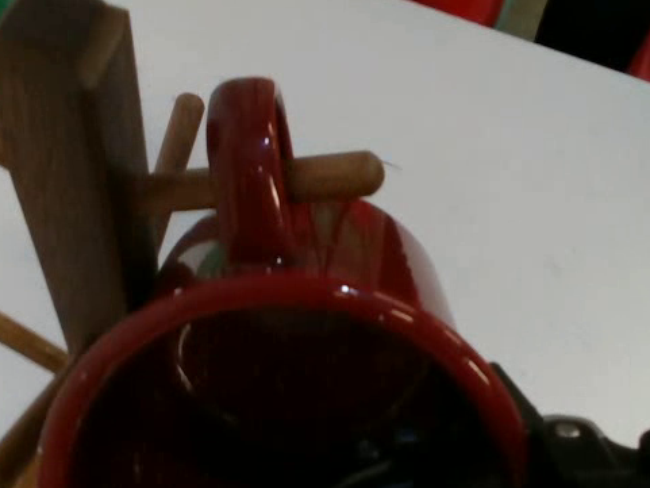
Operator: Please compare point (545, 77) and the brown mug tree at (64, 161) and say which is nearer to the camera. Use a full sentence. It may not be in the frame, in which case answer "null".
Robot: Between the brown mug tree at (64, 161) and point (545, 77), the nearer to the camera turns out to be the brown mug tree at (64, 161).
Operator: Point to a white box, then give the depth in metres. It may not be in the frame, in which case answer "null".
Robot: null
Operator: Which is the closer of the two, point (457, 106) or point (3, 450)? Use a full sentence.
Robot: Of point (457, 106) and point (3, 450), the lower depth value goes to point (3, 450).
